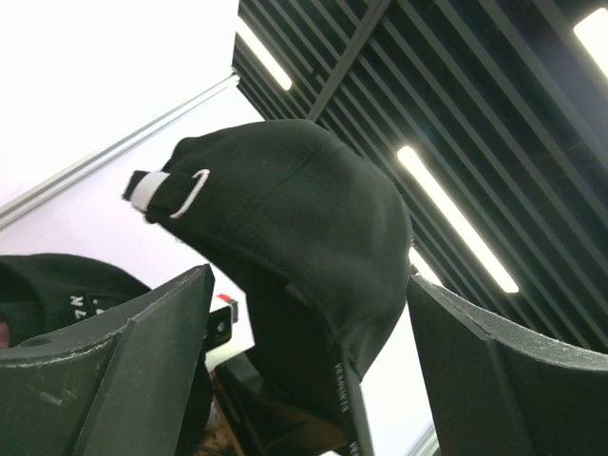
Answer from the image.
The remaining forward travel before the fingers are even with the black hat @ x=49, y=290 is 10 millimeters.
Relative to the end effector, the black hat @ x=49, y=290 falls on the left.
